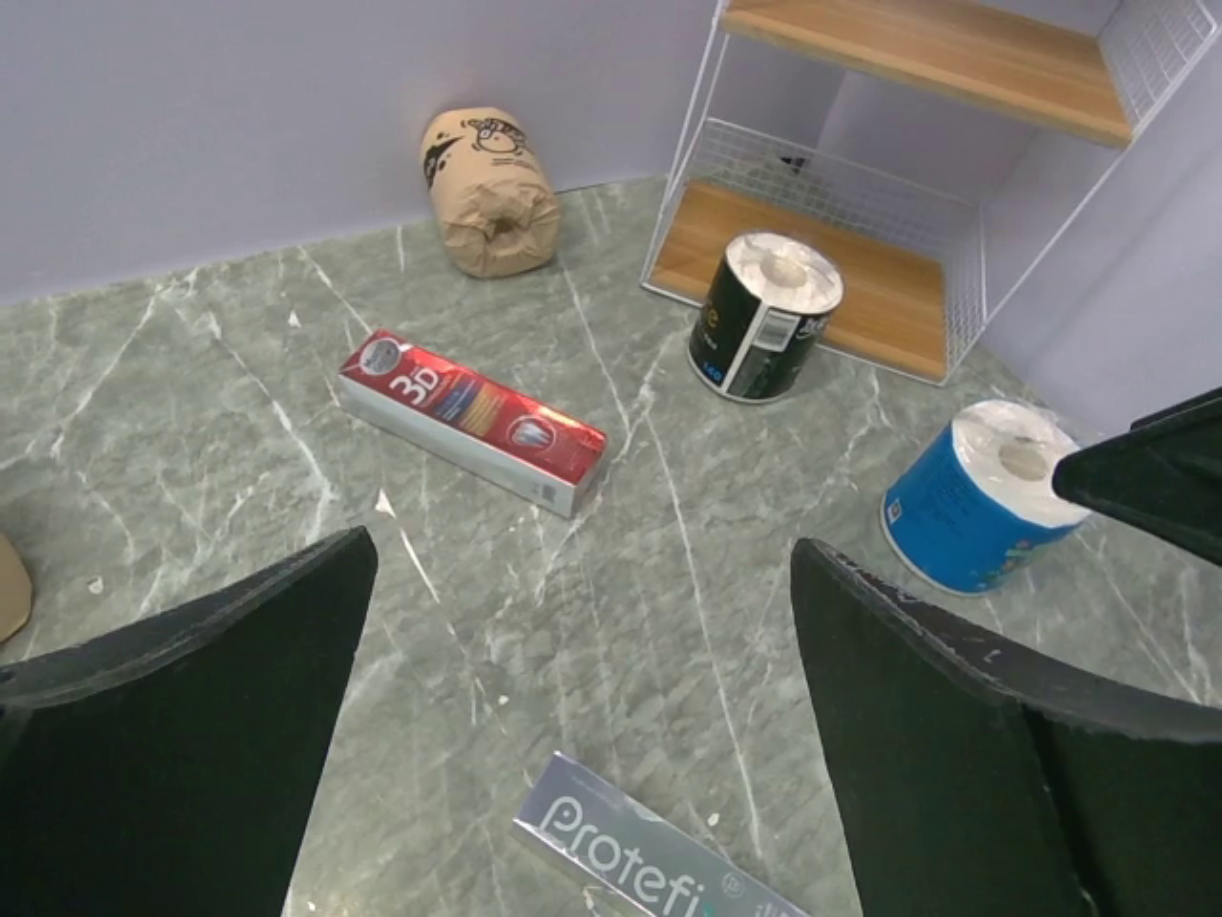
Input: If you measured the tan roll located at (493, 199) with a tape, what would you get along its longest side? Answer in centimeters. Roughly is fine. Tell me briefly.
Output: I'd say 14 centimetres.
Input: How wide is the tan roll located at (493, 199), for grasping purposes? Answer in centimeters. Roughly is fine. Tell me briefly.
Output: Best guess: 9 centimetres.
Input: What's the camera depth reading for the tan roll located at (493, 199)? Answer in centimeters. Roughly is fine. Tell me briefly.
Output: About 60 centimetres.
